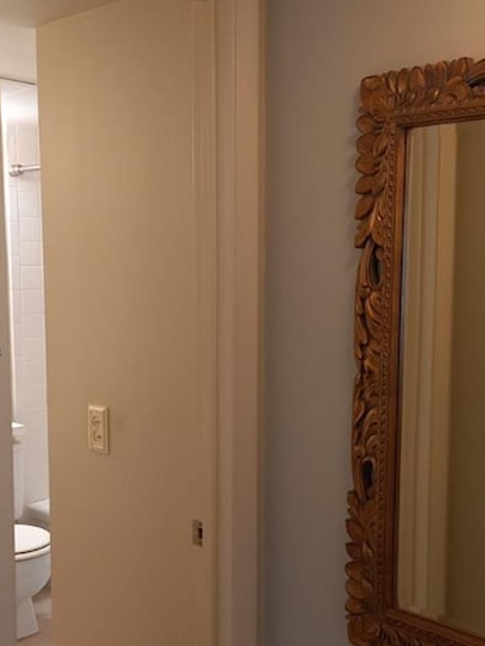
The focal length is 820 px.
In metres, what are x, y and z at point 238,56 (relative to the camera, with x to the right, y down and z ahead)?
(-0.01, -0.56, 1.76)

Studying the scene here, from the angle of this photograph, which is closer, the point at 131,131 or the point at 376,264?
the point at 376,264

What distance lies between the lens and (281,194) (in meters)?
1.81

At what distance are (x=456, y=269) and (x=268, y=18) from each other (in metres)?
0.72

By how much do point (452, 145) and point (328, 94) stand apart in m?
0.33

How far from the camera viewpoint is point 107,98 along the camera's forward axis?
7.24 feet

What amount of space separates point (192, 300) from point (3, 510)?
3.14 feet

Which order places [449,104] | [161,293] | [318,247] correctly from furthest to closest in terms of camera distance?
1. [161,293]
2. [318,247]
3. [449,104]

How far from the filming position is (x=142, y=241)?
6.96 feet

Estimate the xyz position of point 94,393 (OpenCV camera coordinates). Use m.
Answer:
(-0.41, 0.20, 2.30)

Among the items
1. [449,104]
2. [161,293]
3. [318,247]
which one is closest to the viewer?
[449,104]

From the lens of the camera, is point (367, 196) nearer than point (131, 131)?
Yes

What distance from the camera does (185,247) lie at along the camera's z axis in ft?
6.57

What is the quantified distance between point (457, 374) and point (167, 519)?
3.03ft

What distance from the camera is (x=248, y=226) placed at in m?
1.80

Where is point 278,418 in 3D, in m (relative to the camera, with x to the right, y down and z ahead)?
(0.08, 0.21, 1.84)

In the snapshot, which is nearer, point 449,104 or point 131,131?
point 449,104

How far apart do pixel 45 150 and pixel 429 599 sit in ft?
5.30

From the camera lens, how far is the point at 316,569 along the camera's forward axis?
178cm

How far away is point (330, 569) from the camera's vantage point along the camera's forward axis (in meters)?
1.76

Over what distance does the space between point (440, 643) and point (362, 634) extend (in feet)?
0.62

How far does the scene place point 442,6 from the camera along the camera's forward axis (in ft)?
5.00

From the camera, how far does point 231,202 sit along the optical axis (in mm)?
1781
